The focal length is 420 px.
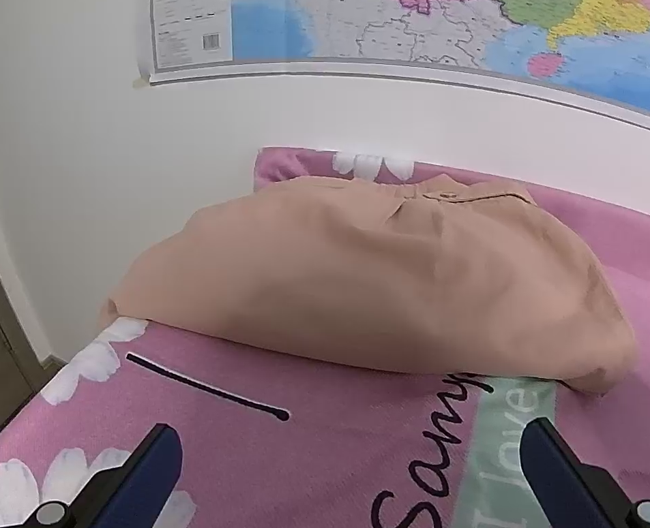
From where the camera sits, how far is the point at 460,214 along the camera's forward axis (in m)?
0.313

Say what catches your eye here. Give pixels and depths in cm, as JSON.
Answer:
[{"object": "pink bed cover", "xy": [320, 491], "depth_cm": 17.2}, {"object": "folded peach-coloured garment", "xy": [367, 281], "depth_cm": 25.3}]

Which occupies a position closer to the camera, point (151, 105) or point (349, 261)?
point (349, 261)

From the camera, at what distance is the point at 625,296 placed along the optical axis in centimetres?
31.1

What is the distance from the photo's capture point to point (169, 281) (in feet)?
0.940

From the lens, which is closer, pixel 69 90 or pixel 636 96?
pixel 636 96

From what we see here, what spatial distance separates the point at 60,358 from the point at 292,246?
4.203ft

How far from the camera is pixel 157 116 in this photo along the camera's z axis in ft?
1.842

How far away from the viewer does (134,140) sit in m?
0.603

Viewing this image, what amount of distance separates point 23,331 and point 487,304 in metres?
1.372

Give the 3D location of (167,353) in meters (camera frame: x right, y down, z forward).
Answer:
(-0.101, 0.055, 0.251)

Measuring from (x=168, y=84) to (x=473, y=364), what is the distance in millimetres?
532

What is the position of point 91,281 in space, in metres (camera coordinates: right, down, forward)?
(-0.535, 0.028, 0.858)

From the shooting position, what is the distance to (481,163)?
0.426 metres

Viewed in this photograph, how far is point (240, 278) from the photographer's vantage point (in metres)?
0.272

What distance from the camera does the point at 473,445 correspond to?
0.188m

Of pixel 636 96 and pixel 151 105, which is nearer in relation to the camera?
pixel 636 96

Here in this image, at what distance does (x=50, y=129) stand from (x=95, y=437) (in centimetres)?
72.9
